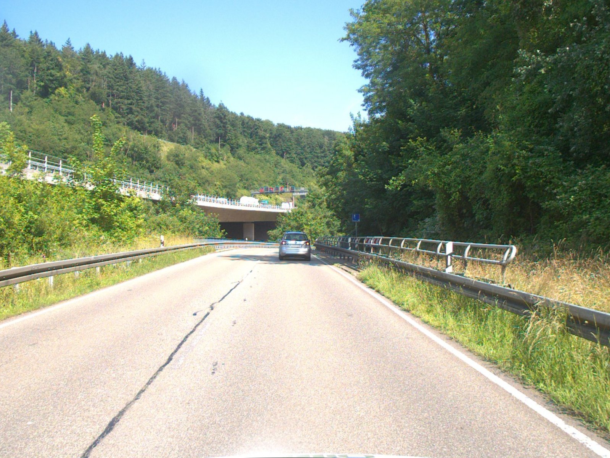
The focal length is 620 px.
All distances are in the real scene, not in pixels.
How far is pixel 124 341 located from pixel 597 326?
5.99 m

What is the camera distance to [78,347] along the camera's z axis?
8.10m

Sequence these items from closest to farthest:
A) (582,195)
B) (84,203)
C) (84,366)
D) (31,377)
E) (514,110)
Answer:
(31,377), (84,366), (582,195), (514,110), (84,203)

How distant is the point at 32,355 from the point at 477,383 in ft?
17.3

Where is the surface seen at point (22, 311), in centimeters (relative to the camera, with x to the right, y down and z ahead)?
(-522, 145, 1129)

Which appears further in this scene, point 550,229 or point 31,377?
point 550,229

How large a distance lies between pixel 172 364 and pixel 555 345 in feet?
13.6

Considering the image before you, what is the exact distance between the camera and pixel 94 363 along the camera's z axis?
23.3 ft

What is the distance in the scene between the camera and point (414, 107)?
34.4 m

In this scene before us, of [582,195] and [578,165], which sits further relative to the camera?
[578,165]

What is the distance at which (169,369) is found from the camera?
21.9ft

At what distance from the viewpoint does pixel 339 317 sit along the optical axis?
11.3m

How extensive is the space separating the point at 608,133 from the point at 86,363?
1599 centimetres

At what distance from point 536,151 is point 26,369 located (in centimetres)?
1545

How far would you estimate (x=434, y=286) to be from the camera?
13.2 m

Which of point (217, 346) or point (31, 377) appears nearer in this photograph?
point (31, 377)

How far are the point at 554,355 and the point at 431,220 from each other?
876 inches

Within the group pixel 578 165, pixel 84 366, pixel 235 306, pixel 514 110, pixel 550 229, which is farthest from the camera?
pixel 514 110

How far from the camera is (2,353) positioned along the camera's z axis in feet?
24.9

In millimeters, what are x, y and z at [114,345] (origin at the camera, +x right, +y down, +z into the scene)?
(-2595, 1508, 8334)

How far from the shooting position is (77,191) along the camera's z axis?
104 ft

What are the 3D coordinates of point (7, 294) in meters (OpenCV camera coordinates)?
(-5.64, 1.18, 11.56)

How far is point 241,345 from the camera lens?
8301 millimetres
